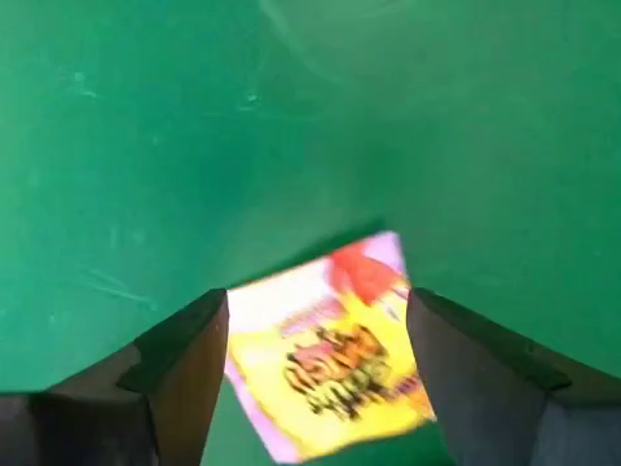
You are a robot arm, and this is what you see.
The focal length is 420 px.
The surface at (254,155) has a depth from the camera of 0.140 metres.
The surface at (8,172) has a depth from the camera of 0.134 metres.
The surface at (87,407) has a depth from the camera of 0.041 metres.
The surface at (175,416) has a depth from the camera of 0.066 metres.
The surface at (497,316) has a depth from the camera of 0.171 metres.
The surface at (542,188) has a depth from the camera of 0.154 metres.
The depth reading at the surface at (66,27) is 0.122 metres.
